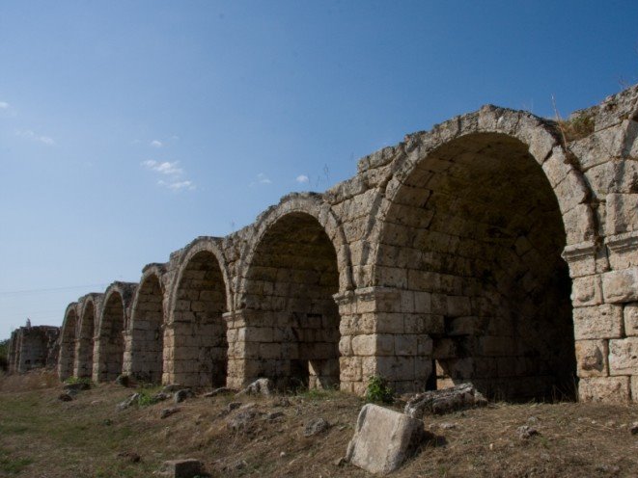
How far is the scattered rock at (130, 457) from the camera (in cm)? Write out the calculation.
Endpoints: (116, 456), (141, 459)
Real size ~ 28.2 cm
Apparent size = sqrt((141 - 116)**2 + (459 - 456)**2) = 25 px
Focal length ~ 640 px
Depth = focal length * real size / apparent size = 640 * 28.2 / 25 = 721.9 cm
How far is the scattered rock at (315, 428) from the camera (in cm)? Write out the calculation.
Endpoints: (303, 433), (330, 422)
Real size ~ 30.2 cm
Apparent size = sqrt((330 - 303)**2 + (433 - 422)**2) = 29 px
Depth = focal length * real size / apparent size = 640 * 30.2 / 29 = 666.5 cm
